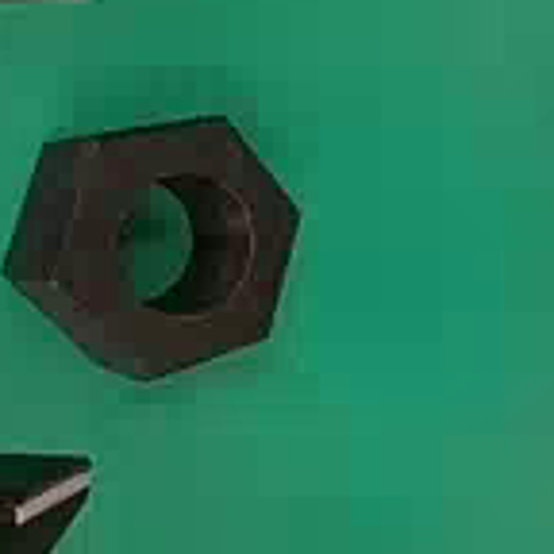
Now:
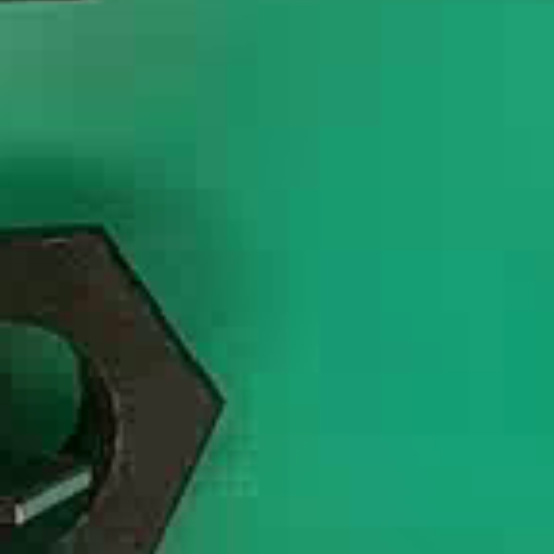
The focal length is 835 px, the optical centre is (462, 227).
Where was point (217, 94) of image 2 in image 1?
[242, 29]
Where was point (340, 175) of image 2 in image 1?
[323, 75]
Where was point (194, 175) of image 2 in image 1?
[236, 84]
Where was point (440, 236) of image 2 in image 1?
[389, 109]
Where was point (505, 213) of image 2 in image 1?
[427, 90]
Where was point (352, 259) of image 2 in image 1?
[337, 130]
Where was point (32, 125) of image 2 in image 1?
[138, 62]
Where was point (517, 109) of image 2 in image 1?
[426, 17]
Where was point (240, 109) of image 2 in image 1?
[257, 38]
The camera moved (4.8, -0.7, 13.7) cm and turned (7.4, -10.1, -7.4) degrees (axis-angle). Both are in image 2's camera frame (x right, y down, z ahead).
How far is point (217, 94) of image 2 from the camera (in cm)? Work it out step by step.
Same point in image 1: (242, 29)
Lens distortion: small
Without the rotation = (242, 29) rotated by (-7.4, 10.1, 7.4) degrees = (416, 128)
Parallax in x = 416 - 217 = 199 px
Pixels from centre = 416 - 462 = -46 px
Depth = (focal length * move right - pixels from centre * move ahead) / parallax = (835 * 4.8 - (-46) * 13.7) / 199 = (4008 - (-630.2)) / 199 = 4638.2 / 199 = 23.3 cm
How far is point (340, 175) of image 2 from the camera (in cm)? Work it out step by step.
Same point in image 1: (323, 75)
Lens distortion: small
Without the rotation = (323, 75) rotated by (-7.4, 10.1, 7.4) degrees = (485, 179)
Parallax in x = 485 - 340 = 145 px
Pixels from centre = 485 - 462 = 23 px
Depth = (focal length * move right - pixels from centre * move ahead) / parallax = (835 * 4.8 - 23 * 13.7) / 145 = (4008 - 315.1) / 145 = 3692.9 / 145 = 25.5 cm
